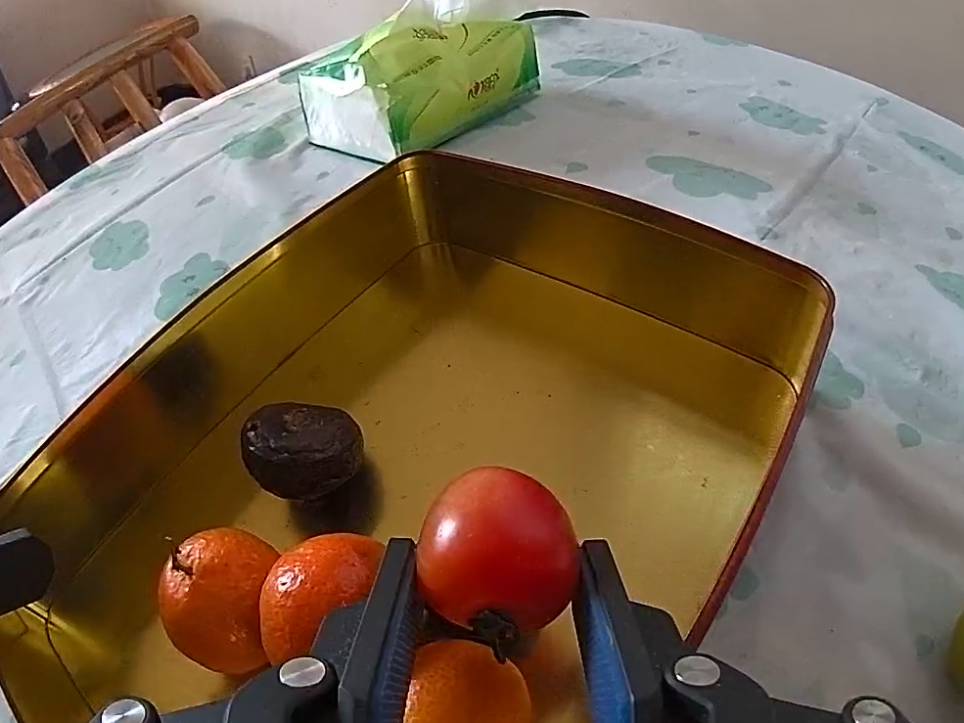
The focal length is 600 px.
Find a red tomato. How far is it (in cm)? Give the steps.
Location: (495, 544)
Opposite edges: (419, 540), (579, 554)
Apparent size = sqrt((579 - 419)^2 + (554 - 540)^2) = 161 px
Physical size ≈ 3.0 cm
Distance from the camera = focal length * physical size / apparent size = 600 * 3.0 / 161 = 11.2 cm
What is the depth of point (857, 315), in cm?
21.7
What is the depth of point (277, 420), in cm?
17.6
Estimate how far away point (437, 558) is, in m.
0.105
